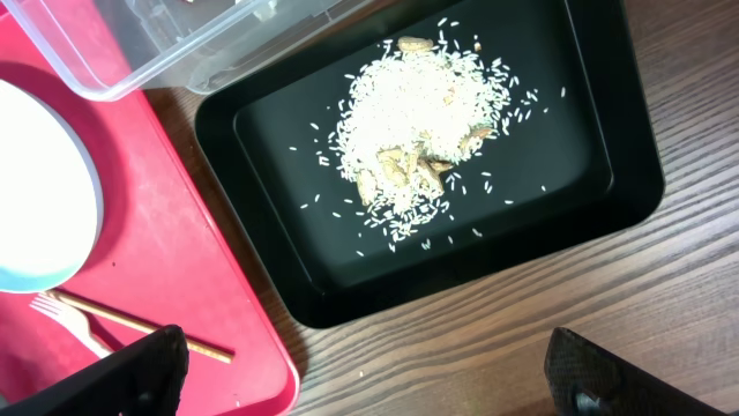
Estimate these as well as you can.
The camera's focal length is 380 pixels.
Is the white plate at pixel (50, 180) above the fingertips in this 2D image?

Yes

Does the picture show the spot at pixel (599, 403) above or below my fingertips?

Below

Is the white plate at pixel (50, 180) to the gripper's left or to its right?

Left

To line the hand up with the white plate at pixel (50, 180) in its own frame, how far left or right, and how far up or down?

Left: 26.3 centimeters, then down: 3.6 centimeters

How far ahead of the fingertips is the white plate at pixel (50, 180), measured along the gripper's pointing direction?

Approx. 21.5 centimeters

